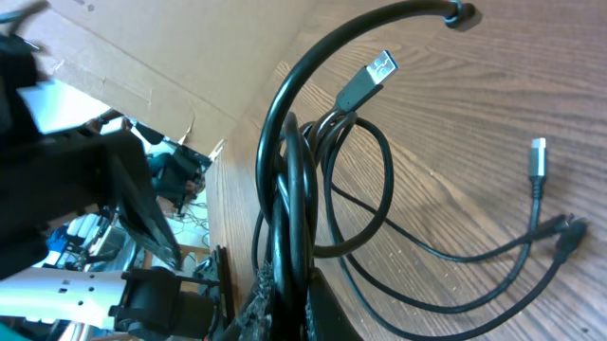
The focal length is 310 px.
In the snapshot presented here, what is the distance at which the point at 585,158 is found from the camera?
22.5cm

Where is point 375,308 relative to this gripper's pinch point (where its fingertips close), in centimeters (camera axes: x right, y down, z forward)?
(7.4, 10.5, 21.2)

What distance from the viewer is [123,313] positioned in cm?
39.0

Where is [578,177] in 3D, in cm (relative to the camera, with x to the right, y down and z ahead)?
(20.3, 0.6, 22.4)

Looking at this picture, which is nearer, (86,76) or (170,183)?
(86,76)

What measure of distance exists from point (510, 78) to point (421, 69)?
0.122 metres

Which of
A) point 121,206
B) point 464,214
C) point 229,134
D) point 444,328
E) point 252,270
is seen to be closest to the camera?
point 121,206

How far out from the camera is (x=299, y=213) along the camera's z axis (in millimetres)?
85

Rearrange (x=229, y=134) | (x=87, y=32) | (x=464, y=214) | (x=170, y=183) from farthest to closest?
(x=170, y=183) > (x=229, y=134) > (x=87, y=32) > (x=464, y=214)

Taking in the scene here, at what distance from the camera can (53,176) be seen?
163 millimetres

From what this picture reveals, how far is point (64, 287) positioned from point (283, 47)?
73.7cm

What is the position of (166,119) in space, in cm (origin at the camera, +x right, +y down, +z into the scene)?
(-37.8, -13.8, 86.1)

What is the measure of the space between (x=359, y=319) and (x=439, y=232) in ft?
0.397

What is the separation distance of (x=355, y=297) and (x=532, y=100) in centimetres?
25.6

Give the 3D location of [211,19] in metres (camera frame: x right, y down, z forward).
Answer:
(-0.229, -0.381, 0.779)

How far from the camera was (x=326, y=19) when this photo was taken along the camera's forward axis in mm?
745

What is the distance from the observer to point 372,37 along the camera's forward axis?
0.539 meters

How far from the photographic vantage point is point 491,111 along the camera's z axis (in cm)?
30.0

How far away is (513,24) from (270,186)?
1.199ft

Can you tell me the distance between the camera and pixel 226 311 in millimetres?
485

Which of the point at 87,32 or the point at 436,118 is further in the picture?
the point at 87,32

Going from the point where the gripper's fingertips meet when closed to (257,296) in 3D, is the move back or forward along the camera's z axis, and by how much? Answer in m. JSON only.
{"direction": "back", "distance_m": 0.024}

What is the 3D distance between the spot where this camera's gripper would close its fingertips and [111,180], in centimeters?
14.4

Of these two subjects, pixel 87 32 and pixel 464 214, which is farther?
pixel 87 32

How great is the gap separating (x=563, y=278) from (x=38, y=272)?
1.773 feet

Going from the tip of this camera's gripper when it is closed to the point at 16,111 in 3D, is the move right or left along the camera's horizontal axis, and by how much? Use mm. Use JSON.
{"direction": "left", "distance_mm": 132}

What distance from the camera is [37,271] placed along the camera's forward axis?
38.3 centimetres
